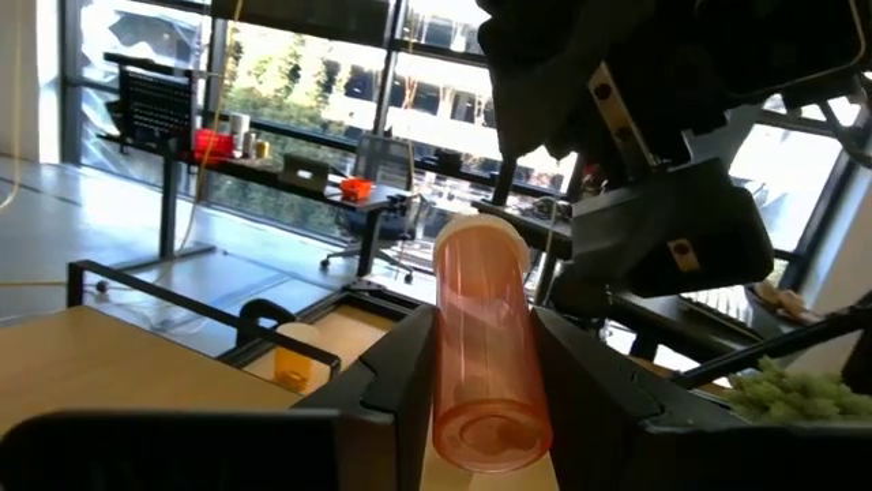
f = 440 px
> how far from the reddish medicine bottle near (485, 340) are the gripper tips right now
1.3 cm.
